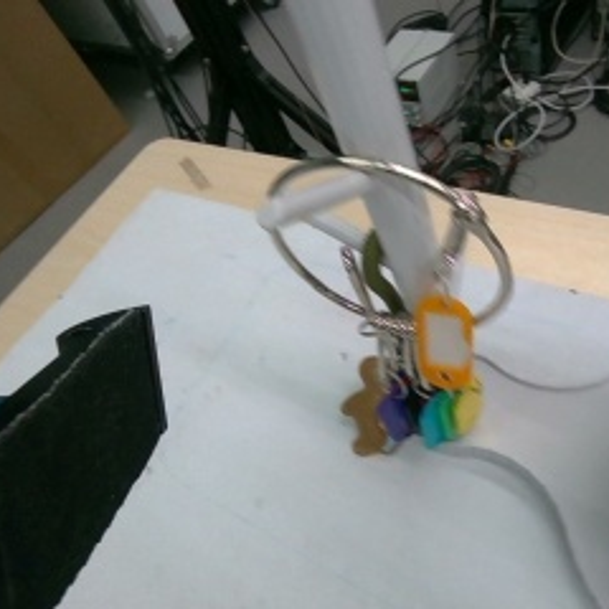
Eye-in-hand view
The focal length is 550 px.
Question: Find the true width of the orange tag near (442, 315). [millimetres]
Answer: Approximately 19 mm.

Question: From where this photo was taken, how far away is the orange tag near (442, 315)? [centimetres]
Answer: Estimated at 20 cm.

